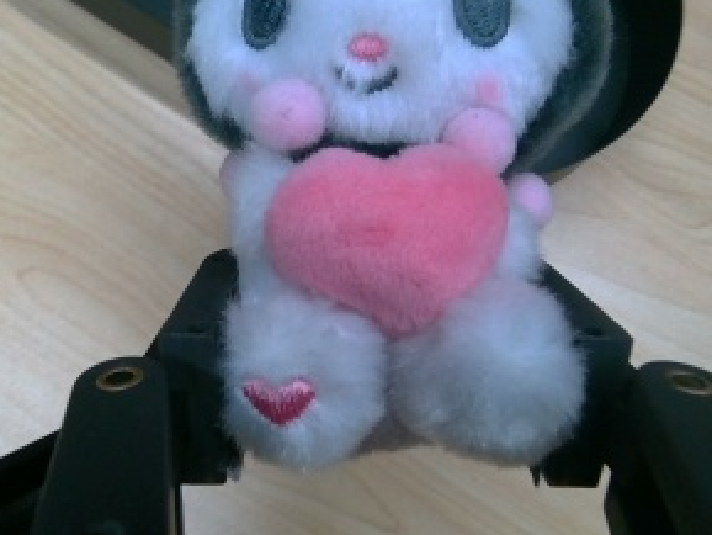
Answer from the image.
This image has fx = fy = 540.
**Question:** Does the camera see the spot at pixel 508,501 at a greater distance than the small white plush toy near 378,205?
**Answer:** Yes

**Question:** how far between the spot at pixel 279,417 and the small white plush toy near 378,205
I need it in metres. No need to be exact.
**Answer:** 0.03 m

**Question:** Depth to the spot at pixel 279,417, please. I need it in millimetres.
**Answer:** 66 mm

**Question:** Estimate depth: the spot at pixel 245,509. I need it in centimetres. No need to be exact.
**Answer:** 17 cm

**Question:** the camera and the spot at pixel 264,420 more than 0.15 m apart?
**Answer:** No

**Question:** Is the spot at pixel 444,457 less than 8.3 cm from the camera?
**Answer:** No

